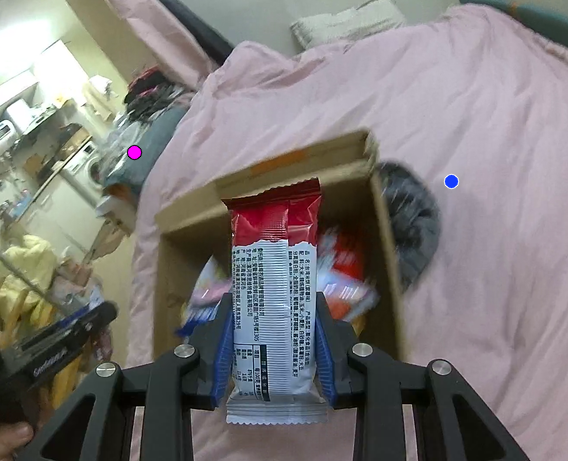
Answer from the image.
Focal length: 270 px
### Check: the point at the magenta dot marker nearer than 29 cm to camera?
No

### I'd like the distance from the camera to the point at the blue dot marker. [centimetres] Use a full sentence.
From the lens, the point at the blue dot marker is about 33.6 cm away.

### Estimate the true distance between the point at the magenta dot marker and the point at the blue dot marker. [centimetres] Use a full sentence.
The distance from the point at the magenta dot marker to the point at the blue dot marker is 67.5 cm.

